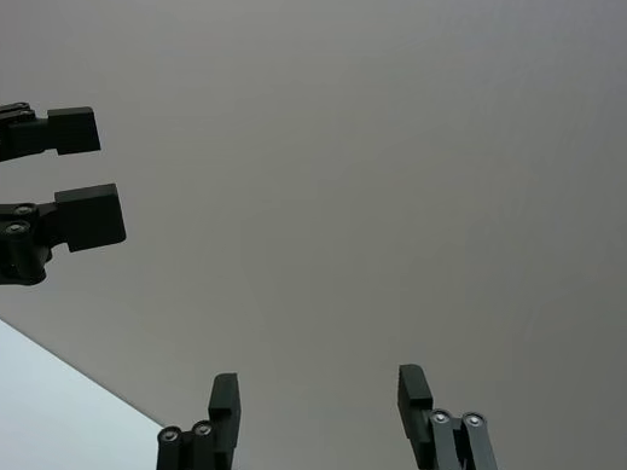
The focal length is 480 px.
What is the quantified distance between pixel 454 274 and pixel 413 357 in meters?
0.07

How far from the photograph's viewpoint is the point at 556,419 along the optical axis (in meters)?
0.32

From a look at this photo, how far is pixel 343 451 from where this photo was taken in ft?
1.27

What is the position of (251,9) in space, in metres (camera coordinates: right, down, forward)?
(-0.054, -0.199, 0.422)

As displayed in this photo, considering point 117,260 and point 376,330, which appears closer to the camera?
point 376,330

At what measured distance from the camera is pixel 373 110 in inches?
14.72

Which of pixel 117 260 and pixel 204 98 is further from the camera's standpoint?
pixel 117 260

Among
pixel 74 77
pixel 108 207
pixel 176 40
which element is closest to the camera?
pixel 108 207

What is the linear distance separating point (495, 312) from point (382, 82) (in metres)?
0.19

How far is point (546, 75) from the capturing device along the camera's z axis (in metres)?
0.32

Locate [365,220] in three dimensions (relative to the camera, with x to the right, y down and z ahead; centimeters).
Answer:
(4.1, -1.1, 37.7)

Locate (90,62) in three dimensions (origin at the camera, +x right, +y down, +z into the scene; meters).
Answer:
(-0.242, -0.187, 0.513)

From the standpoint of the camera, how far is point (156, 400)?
47.7 cm

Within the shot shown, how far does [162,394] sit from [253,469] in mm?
120

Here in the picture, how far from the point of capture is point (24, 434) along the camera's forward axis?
401mm

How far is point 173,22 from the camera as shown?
1.512 ft

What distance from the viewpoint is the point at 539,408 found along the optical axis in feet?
1.06

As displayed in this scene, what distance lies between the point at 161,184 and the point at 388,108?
0.775ft

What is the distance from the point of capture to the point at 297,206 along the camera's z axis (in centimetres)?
40.4

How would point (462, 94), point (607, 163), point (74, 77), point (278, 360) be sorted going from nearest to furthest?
point (607, 163)
point (462, 94)
point (278, 360)
point (74, 77)

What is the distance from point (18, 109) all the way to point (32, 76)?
429 millimetres

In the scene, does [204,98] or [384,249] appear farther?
[204,98]

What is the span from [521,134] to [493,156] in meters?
0.02
